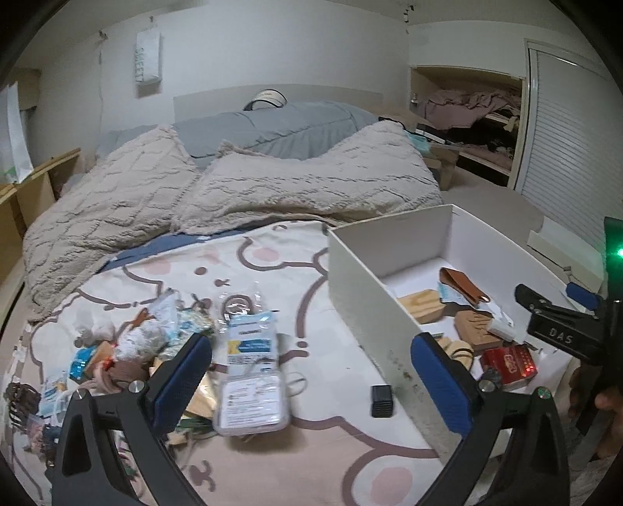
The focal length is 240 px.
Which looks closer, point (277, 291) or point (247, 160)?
point (277, 291)

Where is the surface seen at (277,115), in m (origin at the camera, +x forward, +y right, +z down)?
(0.777, -0.120, -0.580)

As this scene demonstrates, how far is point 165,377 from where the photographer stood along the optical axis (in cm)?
7.1

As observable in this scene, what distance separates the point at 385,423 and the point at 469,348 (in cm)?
13.5

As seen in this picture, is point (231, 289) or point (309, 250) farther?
point (309, 250)

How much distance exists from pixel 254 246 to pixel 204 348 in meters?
0.369

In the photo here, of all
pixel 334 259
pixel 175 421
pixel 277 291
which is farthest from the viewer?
pixel 277 291

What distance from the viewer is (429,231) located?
0.378m

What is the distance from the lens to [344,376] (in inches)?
10.10

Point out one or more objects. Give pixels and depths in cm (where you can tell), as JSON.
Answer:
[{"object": "fluffy beige blanket", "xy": [273, 187], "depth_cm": 53.1}, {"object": "small black block", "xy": [382, 401], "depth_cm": 20.8}, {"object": "clear plastic packet", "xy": [249, 374]}, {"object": "grey duvet", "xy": [273, 129], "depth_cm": 76.5}]

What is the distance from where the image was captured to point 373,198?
484mm

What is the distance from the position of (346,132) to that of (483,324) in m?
0.845

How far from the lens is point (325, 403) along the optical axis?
23.1 centimetres

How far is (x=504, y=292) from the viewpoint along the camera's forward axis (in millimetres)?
303

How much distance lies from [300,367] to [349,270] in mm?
128

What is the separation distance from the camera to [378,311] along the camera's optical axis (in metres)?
0.228

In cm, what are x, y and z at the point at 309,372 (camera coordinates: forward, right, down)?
(26.2, 0.1, 12.3)

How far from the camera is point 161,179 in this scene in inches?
22.17
